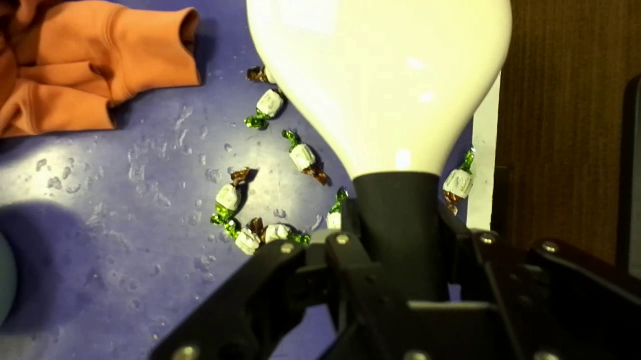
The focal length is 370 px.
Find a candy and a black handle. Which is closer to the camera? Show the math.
Candy: pixel (301, 154), depth ≈ 33.2 cm
Black handle: pixel (397, 199), depth ≈ 14.2 cm
Compare the depths: 14.2 < 33.2
Answer: black handle
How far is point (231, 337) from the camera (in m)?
0.08
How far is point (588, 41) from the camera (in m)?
0.99
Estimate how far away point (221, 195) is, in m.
0.35
